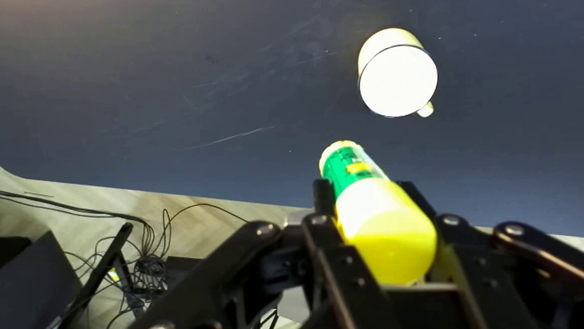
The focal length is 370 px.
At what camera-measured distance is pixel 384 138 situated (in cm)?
60.7

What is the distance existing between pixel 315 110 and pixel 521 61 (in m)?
0.300

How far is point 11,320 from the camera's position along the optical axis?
164.3cm

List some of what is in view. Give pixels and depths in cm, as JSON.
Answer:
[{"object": "glue stick", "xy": [377, 222], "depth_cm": 12.2}]

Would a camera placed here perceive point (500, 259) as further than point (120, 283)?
No

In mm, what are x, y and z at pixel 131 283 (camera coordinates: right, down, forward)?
(-849, 630, 1981)

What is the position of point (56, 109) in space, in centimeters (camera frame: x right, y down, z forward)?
(-39.5, -9.3, 62.7)

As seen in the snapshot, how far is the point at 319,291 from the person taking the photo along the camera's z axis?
10.5 centimetres

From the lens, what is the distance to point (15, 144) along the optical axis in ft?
2.237

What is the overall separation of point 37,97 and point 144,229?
57.83 inches

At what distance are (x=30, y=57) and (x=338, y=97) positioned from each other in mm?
475

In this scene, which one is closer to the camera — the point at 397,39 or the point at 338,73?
the point at 397,39

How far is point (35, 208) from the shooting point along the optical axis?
6.382 ft

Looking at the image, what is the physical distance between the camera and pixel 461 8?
478mm

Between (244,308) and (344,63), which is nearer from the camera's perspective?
(244,308)

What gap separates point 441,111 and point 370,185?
0.484 meters

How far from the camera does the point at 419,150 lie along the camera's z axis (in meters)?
0.615

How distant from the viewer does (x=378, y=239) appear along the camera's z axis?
12.3 centimetres
